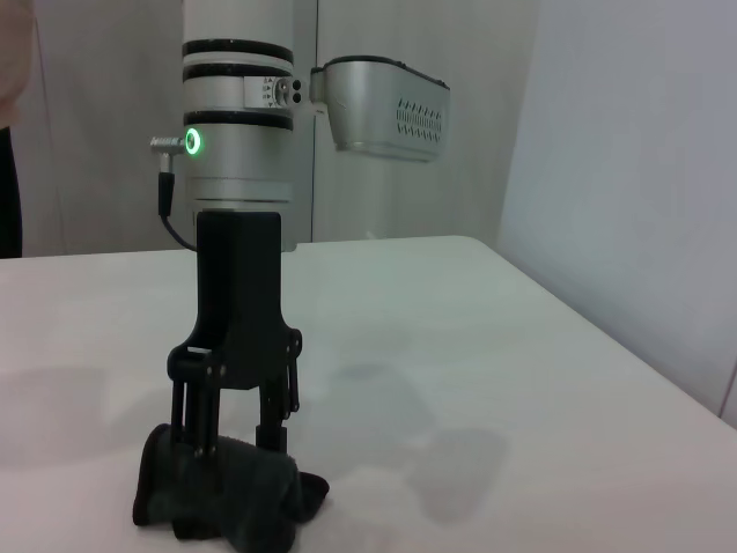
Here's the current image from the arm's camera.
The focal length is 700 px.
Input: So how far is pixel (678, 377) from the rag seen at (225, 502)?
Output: 44.7 cm
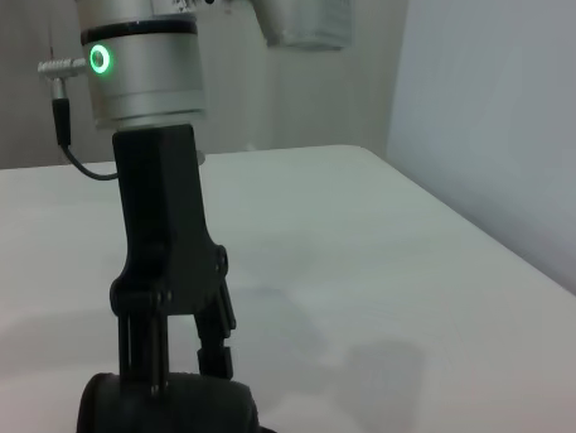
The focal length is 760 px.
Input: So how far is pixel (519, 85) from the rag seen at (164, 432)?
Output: 47.8 cm
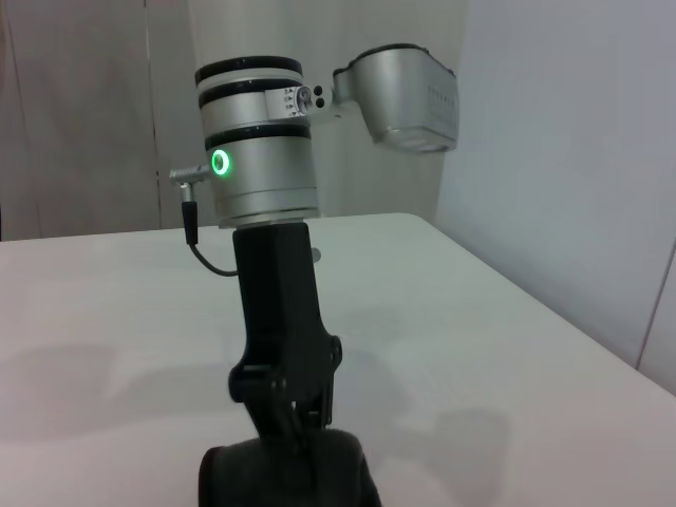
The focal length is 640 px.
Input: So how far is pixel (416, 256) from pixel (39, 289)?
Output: 39.7 cm
